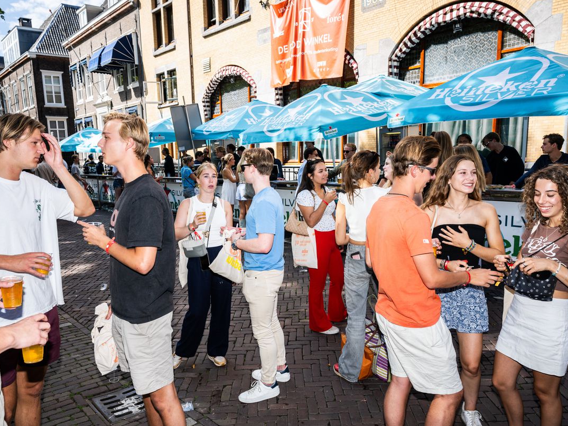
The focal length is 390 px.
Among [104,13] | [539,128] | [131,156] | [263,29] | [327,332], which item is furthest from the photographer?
[104,13]

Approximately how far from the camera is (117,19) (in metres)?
22.1

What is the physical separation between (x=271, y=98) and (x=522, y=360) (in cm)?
1317

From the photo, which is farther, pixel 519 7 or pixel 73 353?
pixel 519 7

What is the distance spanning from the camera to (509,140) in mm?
9719

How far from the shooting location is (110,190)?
1443 centimetres

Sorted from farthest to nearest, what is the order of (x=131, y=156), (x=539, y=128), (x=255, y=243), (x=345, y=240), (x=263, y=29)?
(x=263, y=29), (x=539, y=128), (x=345, y=240), (x=255, y=243), (x=131, y=156)

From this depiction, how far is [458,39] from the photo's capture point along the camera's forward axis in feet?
33.7

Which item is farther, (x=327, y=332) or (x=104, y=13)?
(x=104, y=13)

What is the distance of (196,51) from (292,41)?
649cm

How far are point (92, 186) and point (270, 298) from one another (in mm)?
14816

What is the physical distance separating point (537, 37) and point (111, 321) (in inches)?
394

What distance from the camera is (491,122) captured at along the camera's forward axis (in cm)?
987

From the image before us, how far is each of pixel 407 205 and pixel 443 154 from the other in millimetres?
2559

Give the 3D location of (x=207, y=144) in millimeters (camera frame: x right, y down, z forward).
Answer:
(-3333, -3004, 16719)

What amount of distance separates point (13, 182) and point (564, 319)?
3589 mm

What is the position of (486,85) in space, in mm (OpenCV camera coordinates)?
(2470, -1552, 4885)

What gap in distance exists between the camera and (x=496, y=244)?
9.61 feet

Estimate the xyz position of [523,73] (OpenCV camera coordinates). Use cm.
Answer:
(281, -164, 473)

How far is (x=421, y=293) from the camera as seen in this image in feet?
7.60

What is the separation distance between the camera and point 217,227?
3.92 meters

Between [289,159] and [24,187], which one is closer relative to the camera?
[24,187]

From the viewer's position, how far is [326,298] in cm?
571
